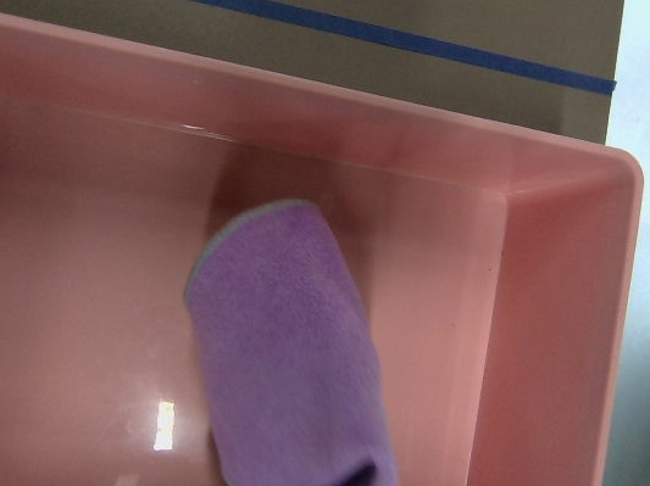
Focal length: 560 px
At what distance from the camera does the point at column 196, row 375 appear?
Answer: approx. 12.2 inches
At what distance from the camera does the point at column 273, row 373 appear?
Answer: approx. 10.3 inches
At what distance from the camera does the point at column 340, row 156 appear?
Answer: approx. 12.6 inches
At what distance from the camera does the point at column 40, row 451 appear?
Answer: approx. 11.7 inches
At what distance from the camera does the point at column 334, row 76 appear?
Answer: approx. 13.1 inches
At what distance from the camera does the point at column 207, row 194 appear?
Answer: approx. 12.3 inches
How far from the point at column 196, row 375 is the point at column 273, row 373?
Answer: approx. 2.7 inches
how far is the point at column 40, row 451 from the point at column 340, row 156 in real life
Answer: approx. 8.9 inches
